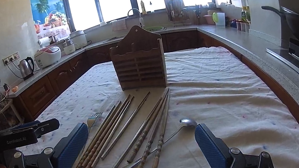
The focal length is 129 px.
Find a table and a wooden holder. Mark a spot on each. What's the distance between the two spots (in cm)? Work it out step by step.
Table: pixel (221, 89), depth ≈ 28.7 cm
Wooden holder: pixel (140, 66), depth ≈ 35.4 cm
Difference in the image plane ≈ 21.9 cm
Depth difference = 35.4 − 28.7 = 6.7 cm
Distance = √(difference in the image plane² + depth difference²) = √(21.9² + 6.7²) = 22.9 cm
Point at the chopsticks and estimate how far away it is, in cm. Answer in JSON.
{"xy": [121, 132], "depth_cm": 24.5}
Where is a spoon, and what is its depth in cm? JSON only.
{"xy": [187, 123], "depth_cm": 22.0}
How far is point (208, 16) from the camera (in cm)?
132.1
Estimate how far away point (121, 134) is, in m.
0.24
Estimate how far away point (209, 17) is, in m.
1.30
